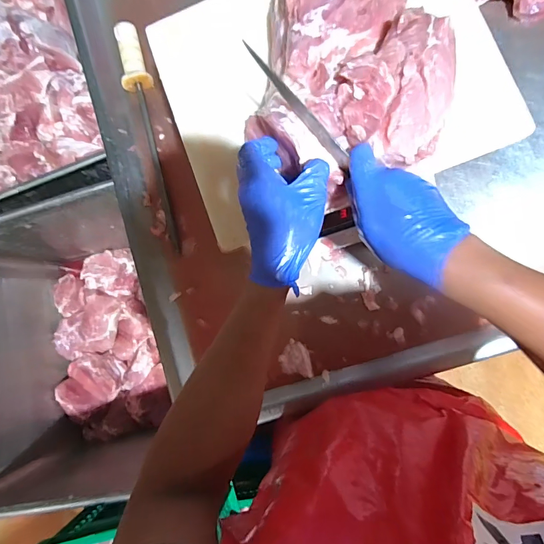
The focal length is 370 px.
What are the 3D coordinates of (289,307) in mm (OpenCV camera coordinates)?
(29, 57, 598)

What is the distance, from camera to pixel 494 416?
451 millimetres

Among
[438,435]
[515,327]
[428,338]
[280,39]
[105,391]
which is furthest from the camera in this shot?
[105,391]

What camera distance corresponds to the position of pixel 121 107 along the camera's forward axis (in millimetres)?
650

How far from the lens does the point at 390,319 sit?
58.2cm

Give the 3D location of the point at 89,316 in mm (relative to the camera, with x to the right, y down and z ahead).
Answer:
(-585, 142, 1192)

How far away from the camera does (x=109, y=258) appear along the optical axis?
50.05 inches

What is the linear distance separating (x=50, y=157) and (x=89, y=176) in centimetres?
9.2

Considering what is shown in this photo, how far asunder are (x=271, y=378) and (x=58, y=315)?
3.175 ft

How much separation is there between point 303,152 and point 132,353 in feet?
3.515

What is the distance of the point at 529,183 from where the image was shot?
575 millimetres

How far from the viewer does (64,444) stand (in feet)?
3.665

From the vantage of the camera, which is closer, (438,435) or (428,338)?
(438,435)

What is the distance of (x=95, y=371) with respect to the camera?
3.911ft

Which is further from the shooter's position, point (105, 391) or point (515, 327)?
point (105, 391)

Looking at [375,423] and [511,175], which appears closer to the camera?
[375,423]

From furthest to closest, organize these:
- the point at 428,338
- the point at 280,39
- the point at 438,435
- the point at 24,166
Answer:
1. the point at 24,166
2. the point at 428,338
3. the point at 280,39
4. the point at 438,435

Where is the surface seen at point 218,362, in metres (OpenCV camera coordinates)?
(-0.048, 0.081, 0.333)

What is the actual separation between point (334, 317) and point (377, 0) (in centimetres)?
40.9

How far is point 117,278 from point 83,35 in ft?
2.521

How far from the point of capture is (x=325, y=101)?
1.156 ft

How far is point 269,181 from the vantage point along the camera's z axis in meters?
0.337

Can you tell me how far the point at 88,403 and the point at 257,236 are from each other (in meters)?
1.110
